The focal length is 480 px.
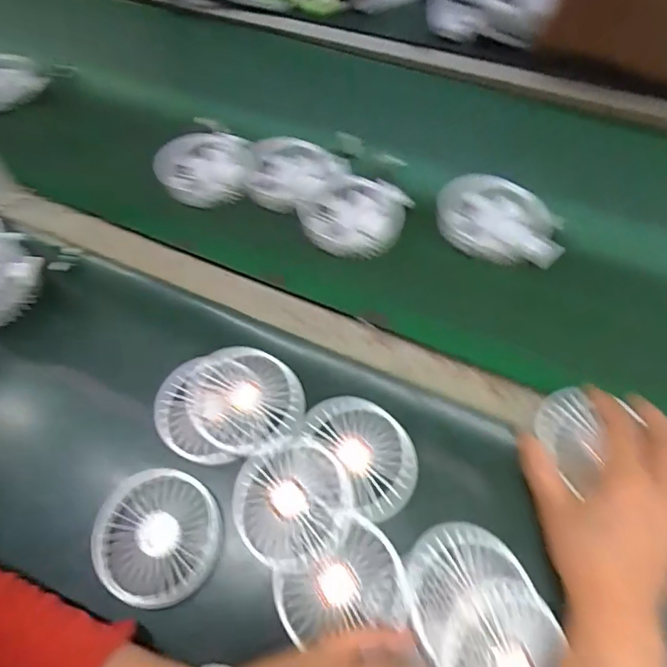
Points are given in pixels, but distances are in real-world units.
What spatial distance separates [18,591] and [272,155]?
459 mm

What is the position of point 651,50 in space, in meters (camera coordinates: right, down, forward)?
(0.440, -0.395, 0.672)

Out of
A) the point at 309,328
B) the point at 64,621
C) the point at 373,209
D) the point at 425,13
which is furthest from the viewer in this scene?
the point at 425,13

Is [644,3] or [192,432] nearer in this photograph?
[192,432]

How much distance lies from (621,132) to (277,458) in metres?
0.57

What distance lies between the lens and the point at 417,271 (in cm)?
47.9

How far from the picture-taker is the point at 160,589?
1.113 ft

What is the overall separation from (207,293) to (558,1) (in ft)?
1.85

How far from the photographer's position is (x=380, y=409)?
39.7cm

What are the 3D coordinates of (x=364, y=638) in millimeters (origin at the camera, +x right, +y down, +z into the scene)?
(19, 189, 306)

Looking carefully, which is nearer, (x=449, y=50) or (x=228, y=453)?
(x=228, y=453)

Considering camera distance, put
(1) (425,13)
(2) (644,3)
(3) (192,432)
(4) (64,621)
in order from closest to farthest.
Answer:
(4) (64,621) < (3) (192,432) < (2) (644,3) < (1) (425,13)

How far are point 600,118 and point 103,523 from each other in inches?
27.56

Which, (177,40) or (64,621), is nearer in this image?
(64,621)

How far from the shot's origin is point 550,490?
1.137ft

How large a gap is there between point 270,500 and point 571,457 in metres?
0.23

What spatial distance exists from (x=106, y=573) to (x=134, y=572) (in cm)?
2.1

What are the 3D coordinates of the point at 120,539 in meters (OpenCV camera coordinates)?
(-0.160, 0.154, 0.355)

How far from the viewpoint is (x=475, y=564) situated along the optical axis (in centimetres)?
33.9

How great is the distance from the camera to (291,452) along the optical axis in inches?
14.87

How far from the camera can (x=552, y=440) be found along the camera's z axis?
377mm

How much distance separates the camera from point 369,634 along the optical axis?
30.8cm

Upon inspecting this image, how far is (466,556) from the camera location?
341 millimetres
